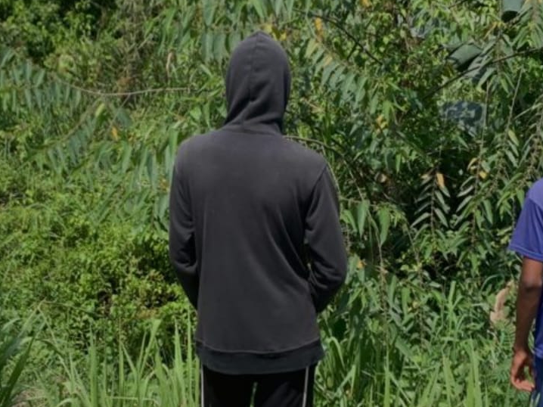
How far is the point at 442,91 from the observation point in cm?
519

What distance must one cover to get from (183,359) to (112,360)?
424 millimetres

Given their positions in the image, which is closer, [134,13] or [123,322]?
[123,322]

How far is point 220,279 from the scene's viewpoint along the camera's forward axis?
9.79ft

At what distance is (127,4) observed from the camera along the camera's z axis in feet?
33.7

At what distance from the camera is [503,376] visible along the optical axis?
4395 mm

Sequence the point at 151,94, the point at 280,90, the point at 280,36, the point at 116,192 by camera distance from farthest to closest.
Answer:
the point at 151,94 > the point at 116,192 > the point at 280,36 > the point at 280,90

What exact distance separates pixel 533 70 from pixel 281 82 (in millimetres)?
2813

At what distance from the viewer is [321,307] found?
312cm

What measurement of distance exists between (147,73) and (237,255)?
6.13m

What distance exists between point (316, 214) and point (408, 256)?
7.95 feet

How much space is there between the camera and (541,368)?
3.16 m

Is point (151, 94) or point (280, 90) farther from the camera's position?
point (151, 94)

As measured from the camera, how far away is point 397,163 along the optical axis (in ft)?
14.8

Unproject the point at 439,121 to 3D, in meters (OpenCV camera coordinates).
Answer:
(0.86, -0.42, 5.19)

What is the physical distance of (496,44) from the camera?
15.9 ft

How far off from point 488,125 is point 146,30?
6.00 feet

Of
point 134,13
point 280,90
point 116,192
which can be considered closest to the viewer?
point 280,90

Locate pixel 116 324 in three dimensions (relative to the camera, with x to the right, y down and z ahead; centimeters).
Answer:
(-82, 64, 525)

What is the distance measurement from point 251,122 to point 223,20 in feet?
5.80

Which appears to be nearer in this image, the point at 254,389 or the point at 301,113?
the point at 254,389

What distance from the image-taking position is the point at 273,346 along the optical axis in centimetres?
296

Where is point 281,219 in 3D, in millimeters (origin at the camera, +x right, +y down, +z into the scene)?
(29, 45, 2933)
